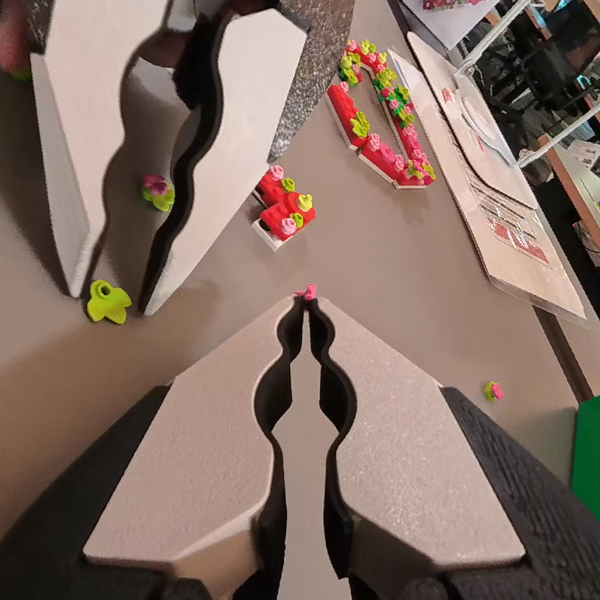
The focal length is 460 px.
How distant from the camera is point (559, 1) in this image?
4.497 metres

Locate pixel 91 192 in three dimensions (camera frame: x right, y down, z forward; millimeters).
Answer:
(-58, -29, 133)

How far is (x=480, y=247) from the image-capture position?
387 mm

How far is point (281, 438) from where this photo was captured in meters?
0.170

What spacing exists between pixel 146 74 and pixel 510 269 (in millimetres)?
328

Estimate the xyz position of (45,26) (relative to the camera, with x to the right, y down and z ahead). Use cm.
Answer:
(-6.2, -6.6, 12.1)

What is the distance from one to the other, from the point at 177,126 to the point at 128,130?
2.8cm

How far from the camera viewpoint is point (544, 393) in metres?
0.338

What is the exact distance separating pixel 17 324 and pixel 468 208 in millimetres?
374

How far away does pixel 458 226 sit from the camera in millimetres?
388

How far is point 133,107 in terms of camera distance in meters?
0.210

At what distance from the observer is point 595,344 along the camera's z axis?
1.570 ft

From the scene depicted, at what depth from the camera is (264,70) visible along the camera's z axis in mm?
148

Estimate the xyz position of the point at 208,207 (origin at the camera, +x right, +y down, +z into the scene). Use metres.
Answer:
(-0.029, -0.028, 0.150)

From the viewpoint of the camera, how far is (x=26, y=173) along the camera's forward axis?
161 mm
